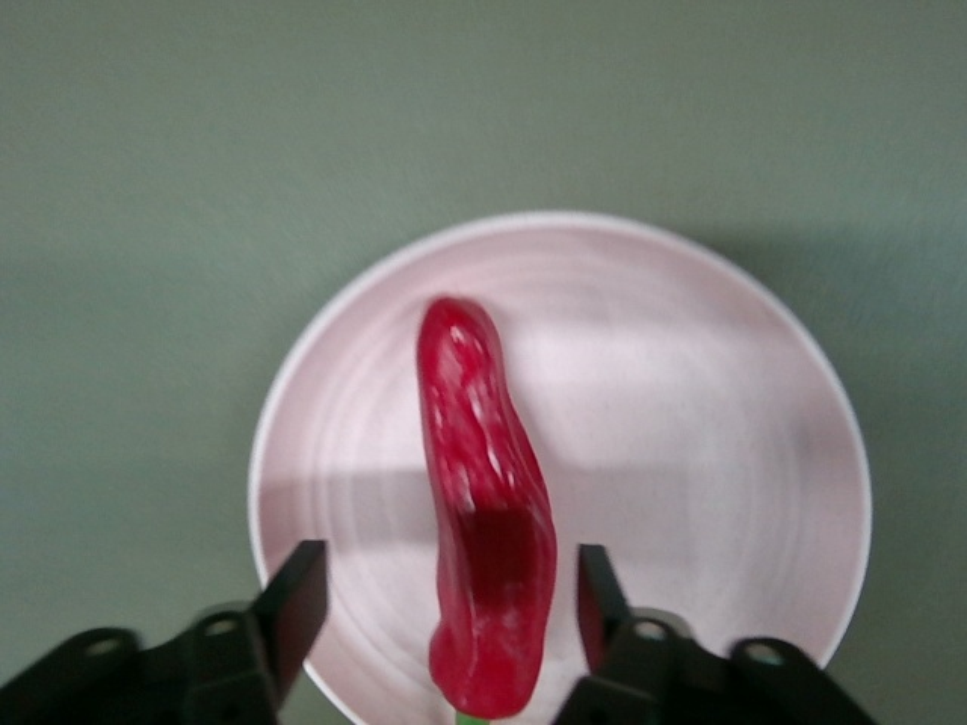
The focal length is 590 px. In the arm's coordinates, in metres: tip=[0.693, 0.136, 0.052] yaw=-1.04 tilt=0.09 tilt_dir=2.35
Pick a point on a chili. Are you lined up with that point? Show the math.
Chili: at (484, 514)
Going straight down, the gripper lands at: (458, 568)
Error right in the image ≈ 0.009 m
Error up in the image ≈ 0.017 m
Image right, in the arm's axes = (cos(yaw), sin(yaw)) = (cos(-1.04), sin(-1.04)) = (0.506, -0.862)
Image up, in the arm's axes = (-sin(yaw), cos(yaw)) = (0.862, 0.506)
Move = error right × image right + error up × image up = 0.009 × (0.506, -0.862) + 0.017 × (0.862, 0.506) = (0.019, 0.001) m
Goal = tip + move = (0.693, 0.136) + (0.019, 0.001) = (0.712, 0.137) m
Distance to move = √(0.019² + 0.001²) = 0.019 m
Lined up (within 0.02 m)? 0.019 < 0.02, so yes
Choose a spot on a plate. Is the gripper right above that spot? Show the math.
Plate: at (680, 453)
Going straight down, the gripper lands at: (458, 568)
Error right in the image ≈ 0.073 m
Error up in the image ≈ 0.026 m
Image right, in the arm's axes = (cos(yaw), sin(yaw)) = (cos(-1.04), sin(-1.04)) = (0.506, -0.862)
Image up, in the arm's axes = (-sin(yaw), cos(yaw)) = (0.862, 0.506)
Move = error right × image right + error up × image up = 0.073 × (0.506, -0.862) + 0.026 × (0.862, 0.506) = (0.059, -0.050) m
Goal = tip + move = (0.693, 0.136) + (0.059, -0.050) = (0.752, 0.086) m
Distance to move = √(0.059² + (-0.050)²) = 0.077 m
Lined up (within 0.02 m)? 0.077 ≥ 0.02, so no
